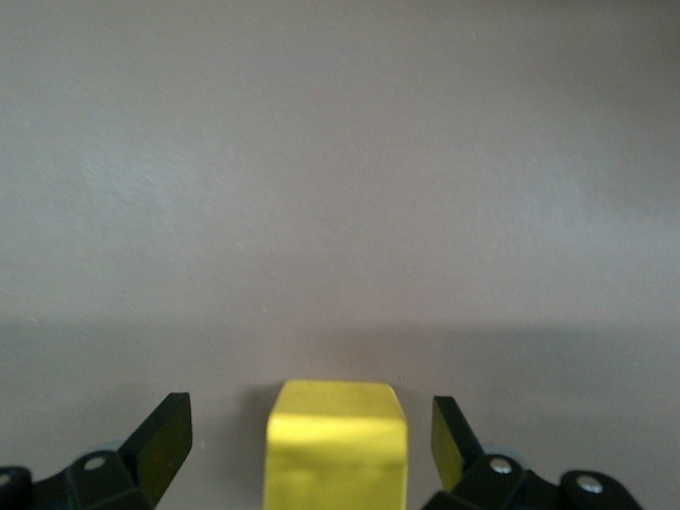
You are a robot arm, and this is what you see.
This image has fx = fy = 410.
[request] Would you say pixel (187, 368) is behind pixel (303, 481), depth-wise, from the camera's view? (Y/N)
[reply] Y
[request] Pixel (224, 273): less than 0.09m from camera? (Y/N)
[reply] N
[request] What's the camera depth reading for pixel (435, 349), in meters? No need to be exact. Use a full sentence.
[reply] The distance from the camera to pixel (435, 349) comes out to 0.19m.
